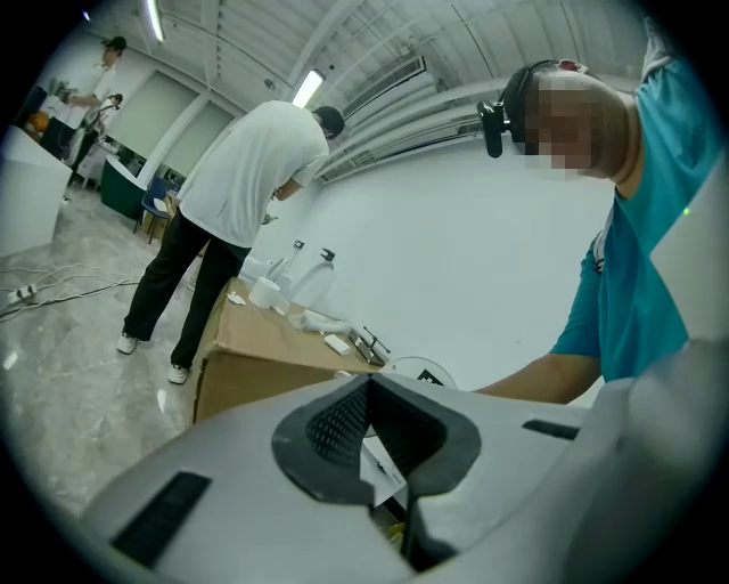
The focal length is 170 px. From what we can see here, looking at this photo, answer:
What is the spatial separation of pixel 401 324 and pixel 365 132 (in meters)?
2.217

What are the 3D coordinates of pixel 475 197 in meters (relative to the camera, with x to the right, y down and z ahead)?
(0.739, -0.622, 0.975)

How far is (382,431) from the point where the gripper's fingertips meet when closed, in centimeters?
4.1

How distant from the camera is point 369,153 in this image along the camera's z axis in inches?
82.04

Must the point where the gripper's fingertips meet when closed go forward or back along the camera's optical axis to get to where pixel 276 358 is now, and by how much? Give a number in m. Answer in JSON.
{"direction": "forward", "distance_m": 0.287}

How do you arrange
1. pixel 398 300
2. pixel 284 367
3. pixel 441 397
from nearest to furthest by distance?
pixel 441 397 → pixel 284 367 → pixel 398 300

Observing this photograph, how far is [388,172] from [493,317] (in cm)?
202.0

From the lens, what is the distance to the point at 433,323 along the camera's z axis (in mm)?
862

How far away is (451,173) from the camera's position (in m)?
1.207

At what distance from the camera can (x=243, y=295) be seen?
0.620 meters

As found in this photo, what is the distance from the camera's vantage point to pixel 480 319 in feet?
2.340

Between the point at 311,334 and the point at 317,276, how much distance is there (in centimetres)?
71.9

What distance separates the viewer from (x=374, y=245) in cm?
146.1

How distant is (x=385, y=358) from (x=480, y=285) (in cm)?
61.8

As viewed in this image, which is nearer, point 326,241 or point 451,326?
point 451,326

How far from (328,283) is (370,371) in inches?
28.12

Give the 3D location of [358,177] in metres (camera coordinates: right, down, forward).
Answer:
(-0.136, -1.805, 2.486)

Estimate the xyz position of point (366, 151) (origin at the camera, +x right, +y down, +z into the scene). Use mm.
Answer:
(-7, -1969, 2064)

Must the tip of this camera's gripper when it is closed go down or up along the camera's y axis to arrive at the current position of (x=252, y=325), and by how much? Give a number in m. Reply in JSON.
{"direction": "down", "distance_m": 0.061}

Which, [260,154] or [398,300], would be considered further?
[398,300]

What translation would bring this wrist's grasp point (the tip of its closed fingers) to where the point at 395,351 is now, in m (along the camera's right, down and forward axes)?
(0.156, 0.300, 0.821)

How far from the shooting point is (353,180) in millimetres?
2548

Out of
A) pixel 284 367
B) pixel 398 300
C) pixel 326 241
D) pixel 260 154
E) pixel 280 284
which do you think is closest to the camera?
pixel 284 367

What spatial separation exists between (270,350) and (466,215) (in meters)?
1.254

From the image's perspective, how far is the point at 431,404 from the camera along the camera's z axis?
6.7cm

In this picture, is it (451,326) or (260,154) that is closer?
(260,154)

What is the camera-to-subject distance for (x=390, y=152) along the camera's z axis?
6.244ft
